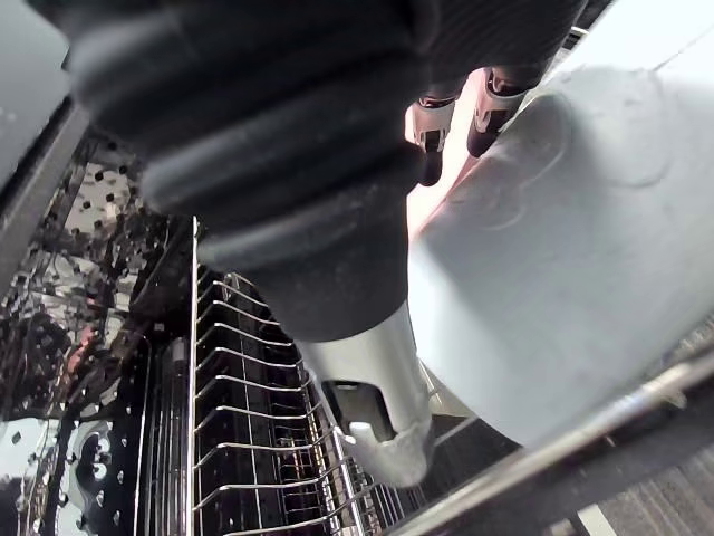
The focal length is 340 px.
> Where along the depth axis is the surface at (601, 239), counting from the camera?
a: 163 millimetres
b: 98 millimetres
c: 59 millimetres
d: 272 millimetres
b
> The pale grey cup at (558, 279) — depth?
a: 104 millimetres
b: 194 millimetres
a
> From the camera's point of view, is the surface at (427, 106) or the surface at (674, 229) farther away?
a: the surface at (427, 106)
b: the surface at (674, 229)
a
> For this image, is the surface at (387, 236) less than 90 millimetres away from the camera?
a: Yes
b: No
a
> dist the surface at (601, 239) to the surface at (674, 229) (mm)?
17 millimetres
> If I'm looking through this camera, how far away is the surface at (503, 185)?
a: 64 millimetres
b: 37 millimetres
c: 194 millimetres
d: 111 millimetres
d
